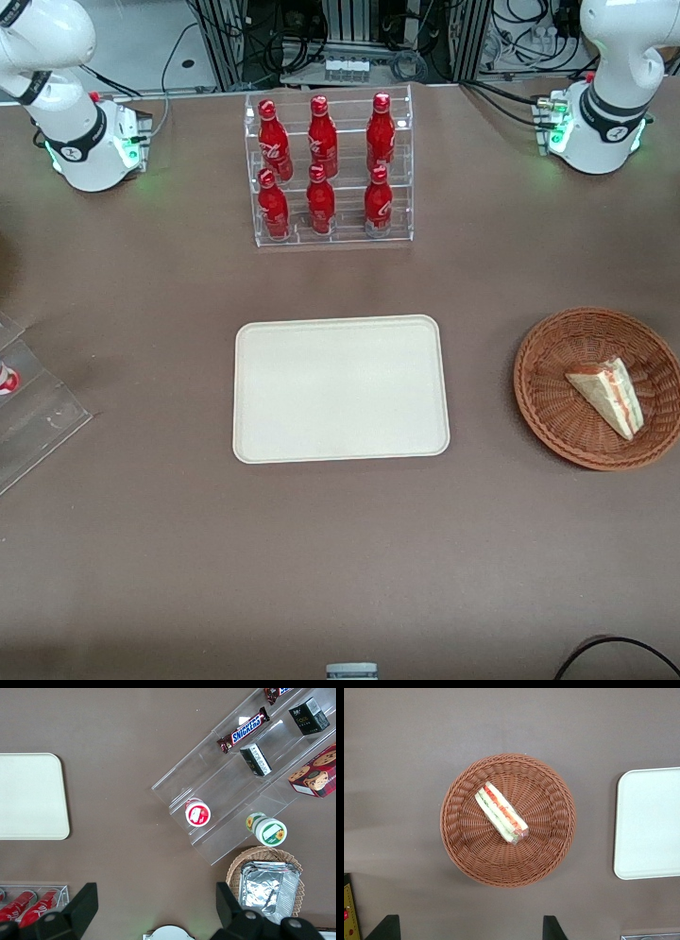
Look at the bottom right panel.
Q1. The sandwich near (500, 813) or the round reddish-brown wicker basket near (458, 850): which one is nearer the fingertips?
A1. Looking at the sandwich near (500, 813) and the round reddish-brown wicker basket near (458, 850), the one closer to the robot's fingers is the sandwich.

